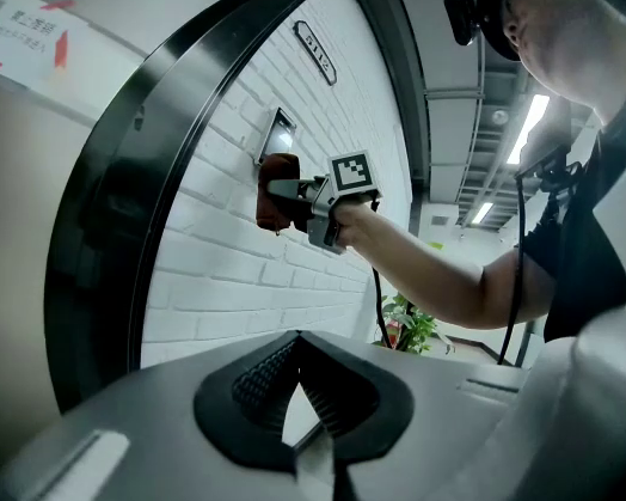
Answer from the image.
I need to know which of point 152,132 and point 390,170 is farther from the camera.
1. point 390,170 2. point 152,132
1.
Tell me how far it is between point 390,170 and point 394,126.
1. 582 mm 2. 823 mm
1.
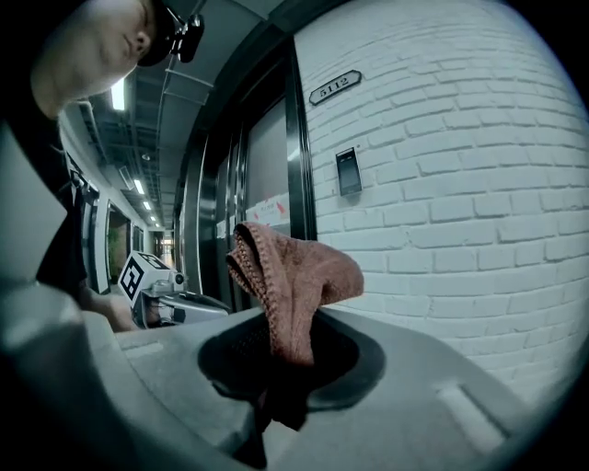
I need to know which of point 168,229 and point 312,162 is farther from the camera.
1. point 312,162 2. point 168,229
2.
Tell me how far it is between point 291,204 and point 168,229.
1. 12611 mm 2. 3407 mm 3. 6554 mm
3.
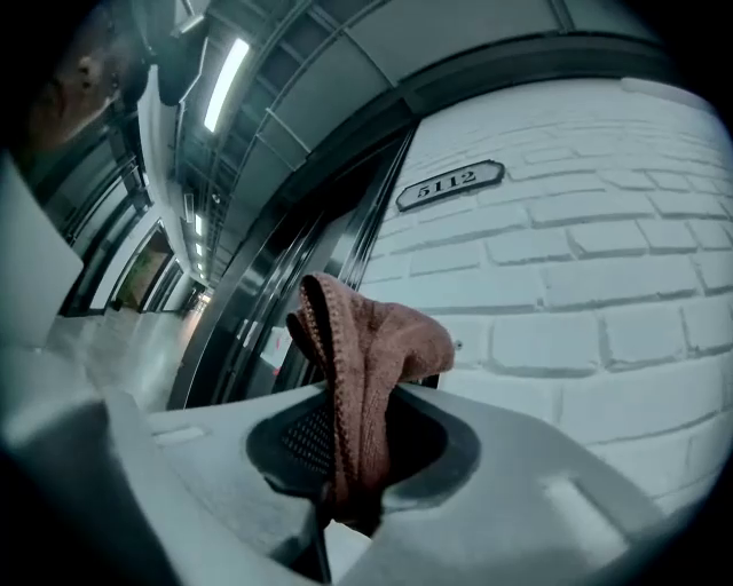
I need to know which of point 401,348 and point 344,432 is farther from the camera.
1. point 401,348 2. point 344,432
1.
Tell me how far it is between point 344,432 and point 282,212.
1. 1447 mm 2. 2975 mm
2.
